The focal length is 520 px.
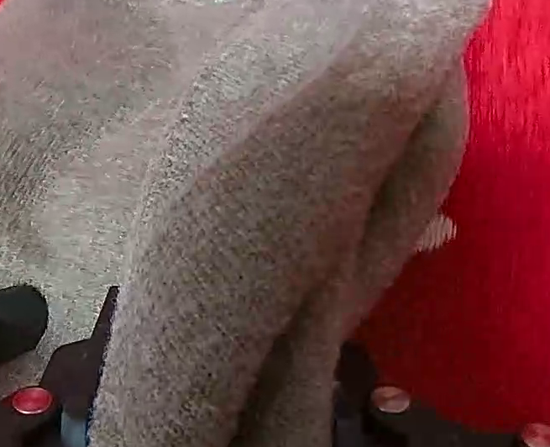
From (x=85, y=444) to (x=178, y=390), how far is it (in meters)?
0.018

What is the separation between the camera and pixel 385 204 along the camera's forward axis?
0.097 meters

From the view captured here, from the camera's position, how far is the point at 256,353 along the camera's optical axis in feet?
0.238

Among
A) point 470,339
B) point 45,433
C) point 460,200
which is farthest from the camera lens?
point 460,200

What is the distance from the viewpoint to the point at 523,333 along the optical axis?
0.130m

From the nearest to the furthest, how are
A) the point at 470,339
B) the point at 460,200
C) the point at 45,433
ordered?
the point at 45,433
the point at 470,339
the point at 460,200

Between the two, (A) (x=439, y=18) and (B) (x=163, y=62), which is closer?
(A) (x=439, y=18)

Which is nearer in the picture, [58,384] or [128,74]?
[58,384]

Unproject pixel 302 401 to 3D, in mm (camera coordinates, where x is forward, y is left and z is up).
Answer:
(76, -5, -27)

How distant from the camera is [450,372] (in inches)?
5.11

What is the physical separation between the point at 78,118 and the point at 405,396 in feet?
0.405

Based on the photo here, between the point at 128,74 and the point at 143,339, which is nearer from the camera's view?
the point at 143,339

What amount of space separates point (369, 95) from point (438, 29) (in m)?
0.022

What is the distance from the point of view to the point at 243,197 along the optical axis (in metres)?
0.075

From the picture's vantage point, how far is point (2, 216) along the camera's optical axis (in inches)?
5.10

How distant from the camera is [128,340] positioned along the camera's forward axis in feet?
0.238

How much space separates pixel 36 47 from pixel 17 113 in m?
0.034

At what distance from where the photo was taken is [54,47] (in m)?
0.165

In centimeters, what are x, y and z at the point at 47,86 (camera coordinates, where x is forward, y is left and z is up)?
(15.4, 7.4, 4.4)

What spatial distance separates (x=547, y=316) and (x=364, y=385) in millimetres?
76

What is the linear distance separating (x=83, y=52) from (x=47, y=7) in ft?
0.116

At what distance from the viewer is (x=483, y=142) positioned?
171 millimetres

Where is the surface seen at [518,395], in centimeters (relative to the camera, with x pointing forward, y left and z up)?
(12.1, -6.5, -4.6)
